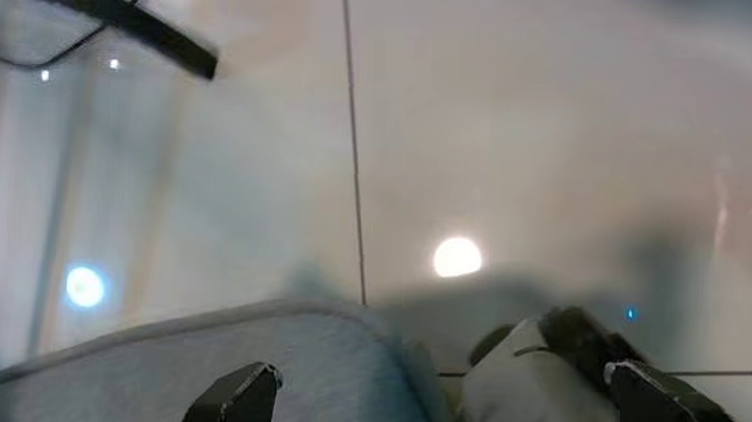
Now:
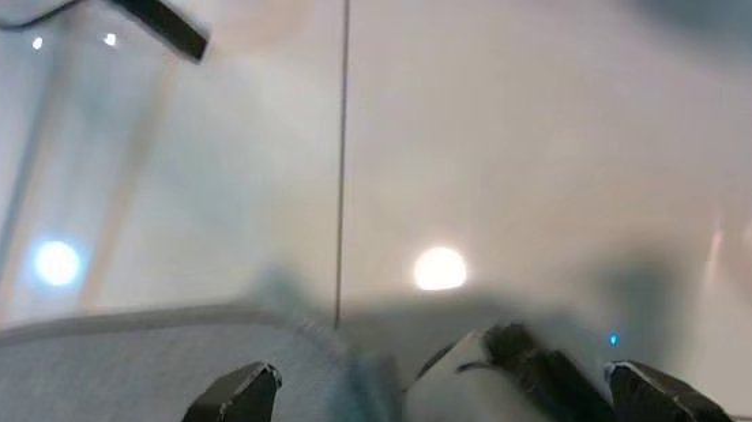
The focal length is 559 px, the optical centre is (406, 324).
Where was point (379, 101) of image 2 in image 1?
[386, 101]
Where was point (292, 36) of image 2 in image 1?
[298, 46]
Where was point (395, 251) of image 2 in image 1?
[413, 243]
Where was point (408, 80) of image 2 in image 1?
[412, 79]
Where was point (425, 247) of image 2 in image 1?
[443, 236]
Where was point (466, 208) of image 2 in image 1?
[478, 197]
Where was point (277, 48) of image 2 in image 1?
[284, 59]
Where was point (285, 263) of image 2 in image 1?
[310, 264]
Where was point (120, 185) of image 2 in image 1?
[148, 203]
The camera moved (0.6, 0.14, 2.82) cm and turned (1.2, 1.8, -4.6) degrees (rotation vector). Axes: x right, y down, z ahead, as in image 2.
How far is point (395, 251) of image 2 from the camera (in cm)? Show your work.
Match in image 1: (413, 243)
Lens distortion: small
With the camera's turn undone = (413, 243) rotated by (-1.2, -1.8, 4.6) degrees = (401, 255)
Shift in x = 401 - 395 = 6 px, too small to triangulate
Depth ~ 53.8 cm
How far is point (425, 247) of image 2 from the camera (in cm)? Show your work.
Match in image 1: (443, 236)
Lens distortion: small
With the camera's turn undone = (443, 236) rotated by (-1.2, -1.8, 4.6) degrees = (432, 251)
Shift in x = 432 - 425 = 7 px, too small to triangulate
Depth ~ 53.0 cm
